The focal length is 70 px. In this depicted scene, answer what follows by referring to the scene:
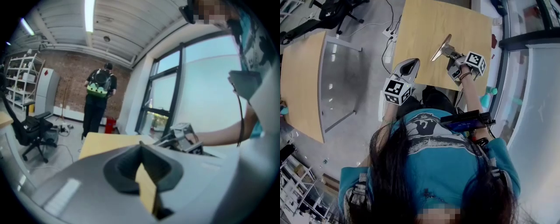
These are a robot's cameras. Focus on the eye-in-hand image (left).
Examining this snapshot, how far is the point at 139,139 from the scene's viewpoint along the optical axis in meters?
0.64

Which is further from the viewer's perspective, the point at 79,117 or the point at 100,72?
the point at 79,117

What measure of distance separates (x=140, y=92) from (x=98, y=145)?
159.2 centimetres

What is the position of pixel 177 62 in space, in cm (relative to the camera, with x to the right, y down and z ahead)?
(79.5, -106.1, 110.9)

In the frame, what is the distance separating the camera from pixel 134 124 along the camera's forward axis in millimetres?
1800

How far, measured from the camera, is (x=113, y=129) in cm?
230.2

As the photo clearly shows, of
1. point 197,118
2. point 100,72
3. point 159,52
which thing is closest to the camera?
point 197,118

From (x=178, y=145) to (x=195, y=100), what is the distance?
3.008 feet

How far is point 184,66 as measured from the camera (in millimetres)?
923

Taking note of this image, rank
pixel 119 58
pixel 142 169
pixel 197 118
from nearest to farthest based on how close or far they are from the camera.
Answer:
pixel 142 169 < pixel 197 118 < pixel 119 58

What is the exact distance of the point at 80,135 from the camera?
52.75 inches

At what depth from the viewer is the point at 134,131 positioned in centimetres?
182.8

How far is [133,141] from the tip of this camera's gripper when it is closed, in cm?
50.3

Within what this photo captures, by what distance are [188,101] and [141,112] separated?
120.2 cm

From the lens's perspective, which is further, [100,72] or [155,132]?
[155,132]

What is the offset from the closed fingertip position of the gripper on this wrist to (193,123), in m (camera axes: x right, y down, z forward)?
(0.713, 0.102, 0.644)

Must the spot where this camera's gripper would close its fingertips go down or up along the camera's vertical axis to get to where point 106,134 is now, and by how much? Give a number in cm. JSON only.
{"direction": "down", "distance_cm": 15.3}

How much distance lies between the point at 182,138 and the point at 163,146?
0.242ft

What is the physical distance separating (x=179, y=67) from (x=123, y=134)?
6.605 feet

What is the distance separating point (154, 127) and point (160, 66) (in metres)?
1.70

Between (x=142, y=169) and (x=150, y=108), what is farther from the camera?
(x=150, y=108)

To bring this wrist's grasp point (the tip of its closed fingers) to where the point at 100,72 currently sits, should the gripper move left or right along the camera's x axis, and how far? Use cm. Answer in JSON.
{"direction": "left", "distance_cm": 61.7}

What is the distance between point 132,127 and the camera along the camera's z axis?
1.79 m

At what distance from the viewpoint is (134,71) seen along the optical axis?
93.33 inches

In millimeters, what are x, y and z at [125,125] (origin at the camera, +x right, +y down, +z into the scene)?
(-450, 375, 1834)

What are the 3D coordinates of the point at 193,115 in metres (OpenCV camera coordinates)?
(0.733, 0.049, 0.773)

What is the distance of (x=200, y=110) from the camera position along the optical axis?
70.0 cm
